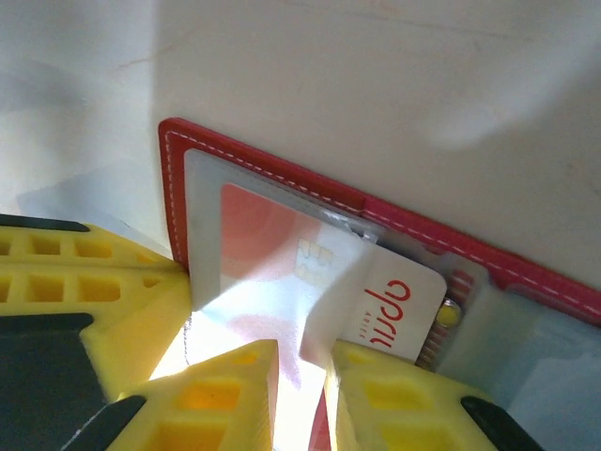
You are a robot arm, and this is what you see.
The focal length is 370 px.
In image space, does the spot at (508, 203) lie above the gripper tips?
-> Yes.
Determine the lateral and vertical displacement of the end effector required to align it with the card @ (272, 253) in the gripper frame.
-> 8 mm left; 26 mm up.
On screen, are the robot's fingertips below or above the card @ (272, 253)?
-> Below.
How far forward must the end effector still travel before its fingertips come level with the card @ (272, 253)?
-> 8 mm.
